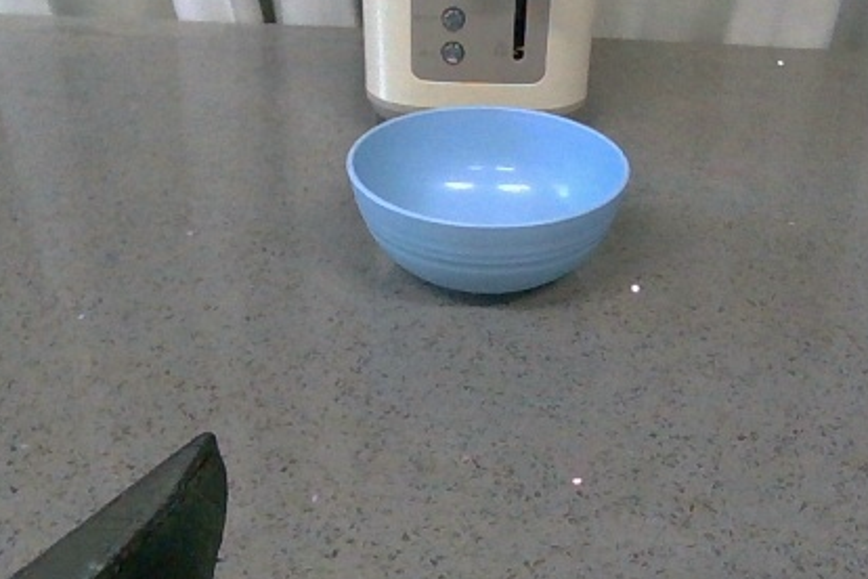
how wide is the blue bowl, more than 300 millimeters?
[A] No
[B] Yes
A
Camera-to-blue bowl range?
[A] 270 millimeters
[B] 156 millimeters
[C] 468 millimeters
C
